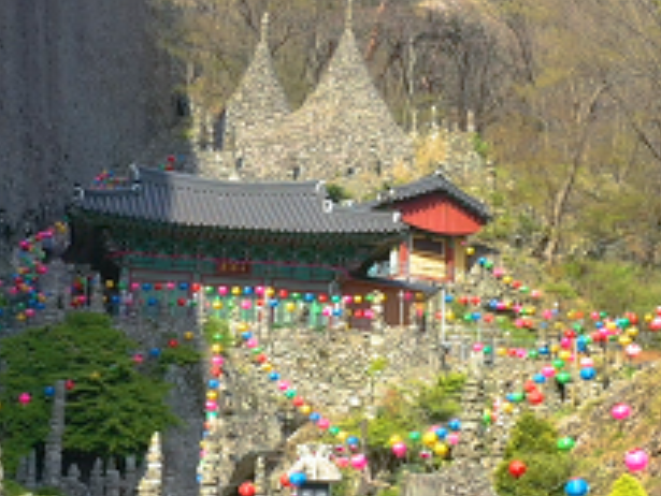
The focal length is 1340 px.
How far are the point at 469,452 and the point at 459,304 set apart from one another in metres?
22.2

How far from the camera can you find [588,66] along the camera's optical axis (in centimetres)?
4301

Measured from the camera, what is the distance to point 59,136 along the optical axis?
166 feet

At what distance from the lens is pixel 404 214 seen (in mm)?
44482

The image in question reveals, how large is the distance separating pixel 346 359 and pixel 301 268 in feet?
25.3

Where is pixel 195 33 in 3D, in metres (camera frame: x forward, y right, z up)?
(57.54, -5.71, 9.12)

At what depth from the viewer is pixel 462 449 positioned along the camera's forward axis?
19180 mm

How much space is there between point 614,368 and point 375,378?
5913mm

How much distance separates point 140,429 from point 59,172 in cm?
2286

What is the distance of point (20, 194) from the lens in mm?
46684

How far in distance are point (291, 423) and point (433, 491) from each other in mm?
13794

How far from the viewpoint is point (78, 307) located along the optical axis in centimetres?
3435

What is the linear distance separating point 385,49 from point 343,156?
9.95 meters

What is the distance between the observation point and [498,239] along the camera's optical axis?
4651cm

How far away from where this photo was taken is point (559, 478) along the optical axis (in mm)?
22453

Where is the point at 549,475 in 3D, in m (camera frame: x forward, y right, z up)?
(22.34, 3.71, -3.84)

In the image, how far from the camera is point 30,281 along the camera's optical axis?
39464mm

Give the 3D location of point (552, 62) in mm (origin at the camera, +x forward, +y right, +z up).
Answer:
(45590, 7651, 6345)
